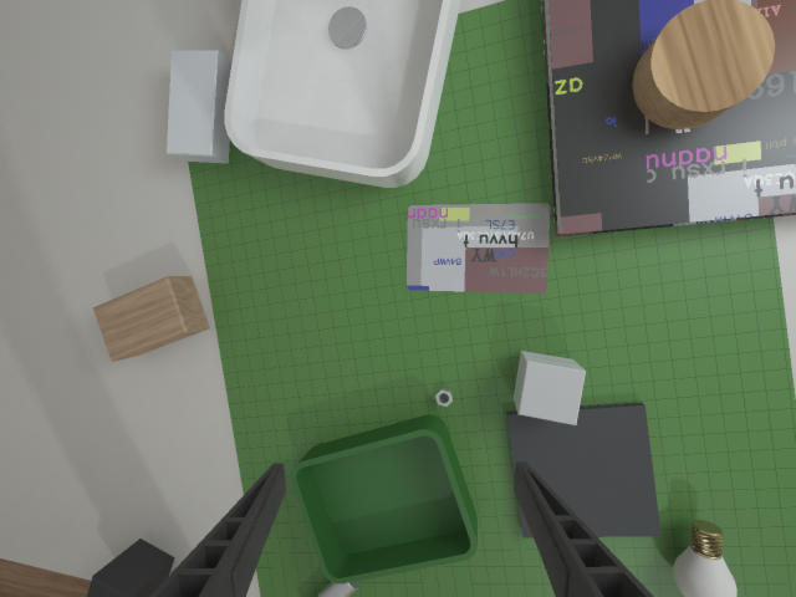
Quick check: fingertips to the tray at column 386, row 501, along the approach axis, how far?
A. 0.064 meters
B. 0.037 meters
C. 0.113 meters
C. 0.113 meters
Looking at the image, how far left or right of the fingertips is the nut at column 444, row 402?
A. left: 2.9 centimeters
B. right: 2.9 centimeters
B. right: 2.9 centimeters
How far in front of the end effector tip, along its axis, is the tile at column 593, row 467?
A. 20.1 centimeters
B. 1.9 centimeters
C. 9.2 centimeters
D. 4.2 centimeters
C. 9.2 centimeters
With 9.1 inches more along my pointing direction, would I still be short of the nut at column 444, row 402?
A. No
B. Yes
A. No
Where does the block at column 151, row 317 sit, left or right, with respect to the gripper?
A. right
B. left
B. left
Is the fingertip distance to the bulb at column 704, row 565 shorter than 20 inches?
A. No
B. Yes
B. Yes
